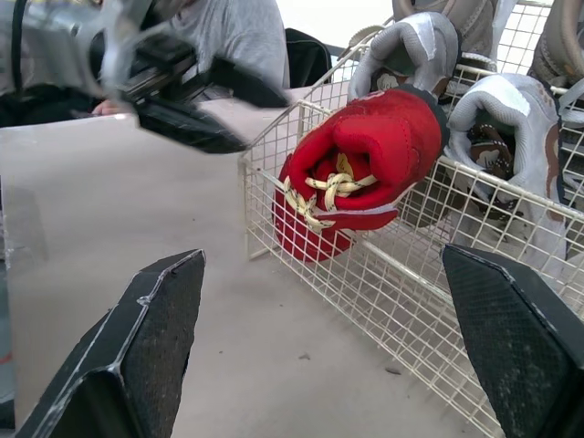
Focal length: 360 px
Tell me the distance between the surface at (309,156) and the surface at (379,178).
approx. 1.7 inches
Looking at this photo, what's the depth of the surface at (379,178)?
approx. 7.3 inches
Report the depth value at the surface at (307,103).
approx. 11.1 inches
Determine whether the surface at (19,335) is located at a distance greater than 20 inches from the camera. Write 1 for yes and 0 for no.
0
